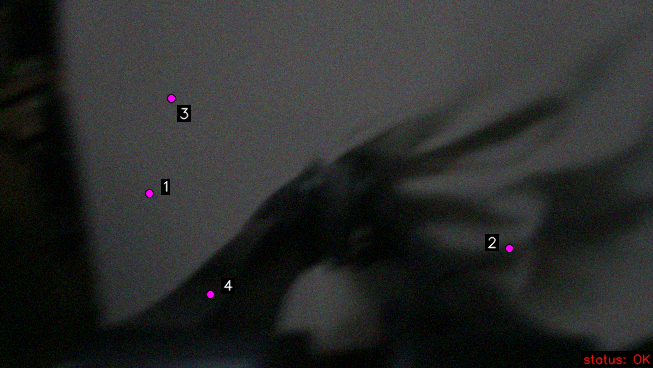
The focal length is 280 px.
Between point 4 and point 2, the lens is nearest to point 4.
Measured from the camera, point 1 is 25 centimetres away.
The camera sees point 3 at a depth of 24 centimetres.
